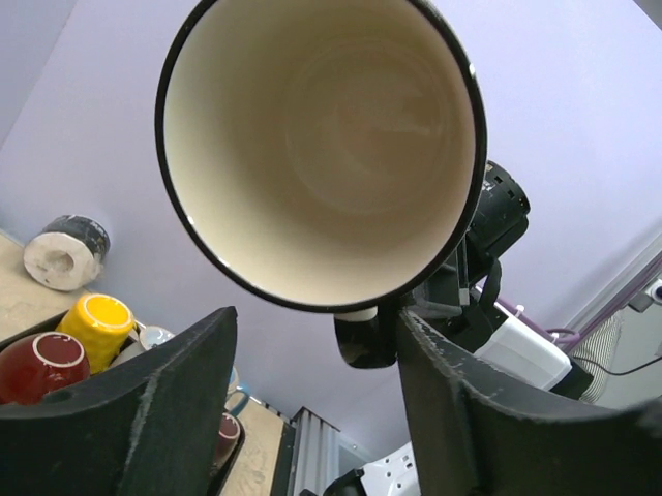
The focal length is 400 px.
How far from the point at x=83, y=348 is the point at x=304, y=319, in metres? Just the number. 0.383
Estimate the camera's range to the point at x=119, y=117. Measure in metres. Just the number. 0.692
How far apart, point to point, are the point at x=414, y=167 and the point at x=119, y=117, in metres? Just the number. 0.712
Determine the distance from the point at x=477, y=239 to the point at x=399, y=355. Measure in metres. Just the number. 0.195
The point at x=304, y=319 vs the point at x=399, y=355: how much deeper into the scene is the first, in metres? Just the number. 0.649
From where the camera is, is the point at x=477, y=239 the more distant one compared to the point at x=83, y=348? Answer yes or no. No.
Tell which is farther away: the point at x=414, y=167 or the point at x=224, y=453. point at x=224, y=453
